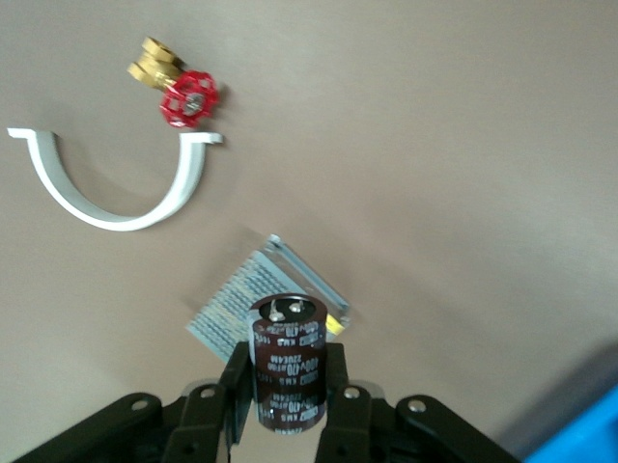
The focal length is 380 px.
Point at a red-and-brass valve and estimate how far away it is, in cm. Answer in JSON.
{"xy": [189, 91], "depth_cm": 29.0}
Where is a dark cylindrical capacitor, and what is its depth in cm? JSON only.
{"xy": [286, 322], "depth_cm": 13.5}
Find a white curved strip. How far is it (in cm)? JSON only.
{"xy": [42, 142], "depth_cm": 34.9}
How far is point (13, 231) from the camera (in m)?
0.397
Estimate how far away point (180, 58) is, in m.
0.323
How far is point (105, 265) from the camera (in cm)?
39.0
